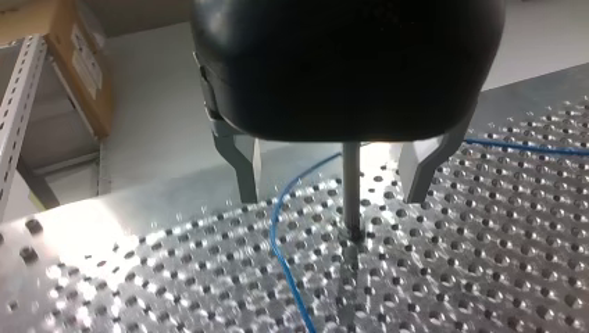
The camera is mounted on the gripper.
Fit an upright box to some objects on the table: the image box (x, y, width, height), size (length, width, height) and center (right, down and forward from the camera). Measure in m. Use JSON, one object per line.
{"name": "metal rod", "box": [343, 143, 18, 98], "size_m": [0.011, 0.008, 0.083], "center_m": [0.038, 0.020, 0.277]}

